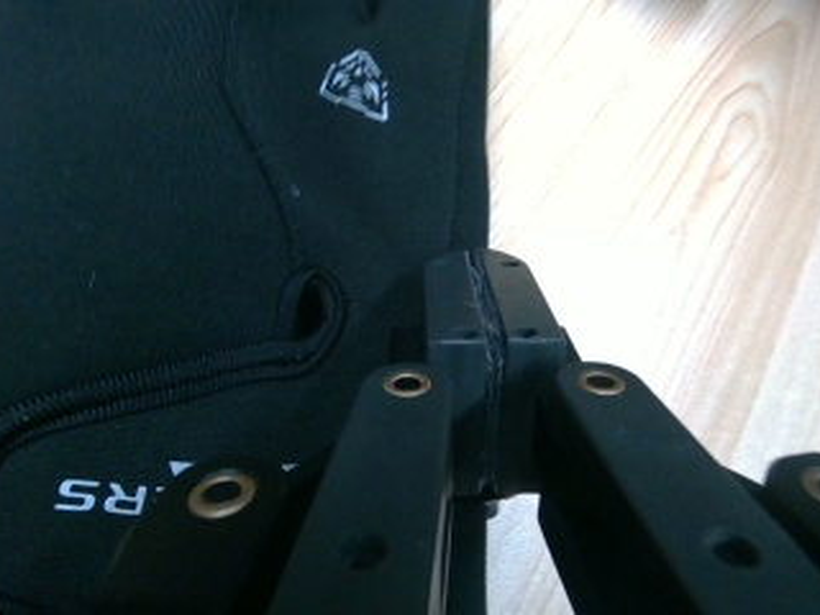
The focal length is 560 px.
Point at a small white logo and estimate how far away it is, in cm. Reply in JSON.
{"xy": [354, 83], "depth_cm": 12.9}
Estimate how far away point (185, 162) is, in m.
0.108
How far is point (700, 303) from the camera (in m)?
0.150
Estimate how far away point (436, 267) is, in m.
0.110
